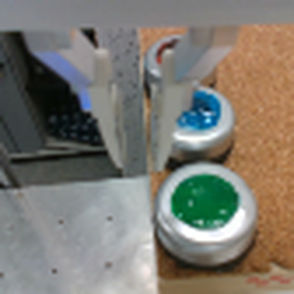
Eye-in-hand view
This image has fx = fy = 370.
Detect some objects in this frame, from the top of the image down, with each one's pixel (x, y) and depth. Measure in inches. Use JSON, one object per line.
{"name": "perforated metal plate", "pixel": [120, 43], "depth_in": 42.9}
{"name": "green push button light", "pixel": [201, 201], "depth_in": 9.2}
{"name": "perforated metal plate", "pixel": [75, 236], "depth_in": 29.2}

